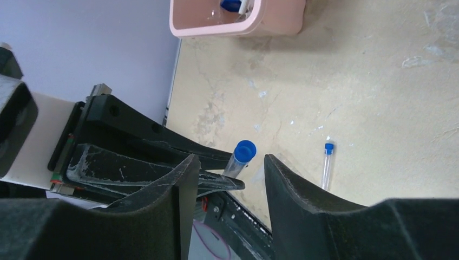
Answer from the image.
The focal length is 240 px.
Prompt: Tell me if the pink bin seen at <274, 19> is on the right or left side of the gripper as shown in the photo.
(A) left
(B) right
Response: (B)

Prompt: For lining up with the blue-capped thin tube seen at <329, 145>, which lateral direction is correct for the gripper?
(A) right
(B) left
Response: (A)

Prompt: In this photo, which way must the blue-capped thin tube travel vertically to reach the pink bin seen at <274, 19>: up or down?
(A) up
(B) down
Response: (A)

Prompt: Would the gripper's fingertips be short of the blue-capped thin tube after a 6.1 cm push forward?
(A) No
(B) Yes
Response: (B)

